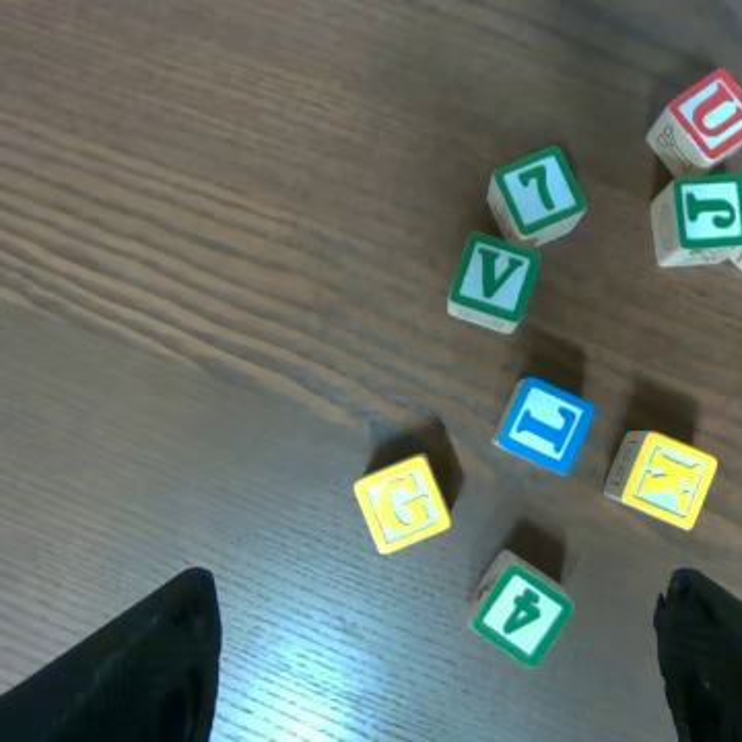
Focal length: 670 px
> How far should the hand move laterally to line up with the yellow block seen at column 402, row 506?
From here, 11 mm to the left.
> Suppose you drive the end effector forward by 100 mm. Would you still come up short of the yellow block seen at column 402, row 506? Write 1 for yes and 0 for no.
1
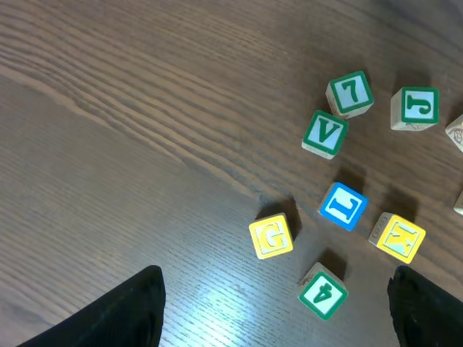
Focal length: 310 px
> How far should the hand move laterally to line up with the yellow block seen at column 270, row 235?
From here, 2 mm to the left.
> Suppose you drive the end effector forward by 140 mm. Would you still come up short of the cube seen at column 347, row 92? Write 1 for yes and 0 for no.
1
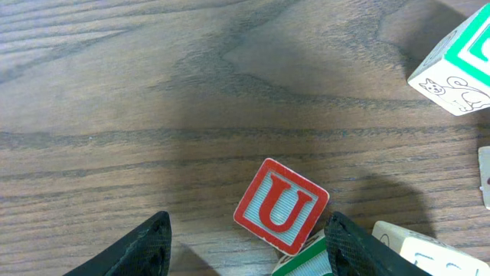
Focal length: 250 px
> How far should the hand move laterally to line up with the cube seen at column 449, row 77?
From here, 88 mm to the right.
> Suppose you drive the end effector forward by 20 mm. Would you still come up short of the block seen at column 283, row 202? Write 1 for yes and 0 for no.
0
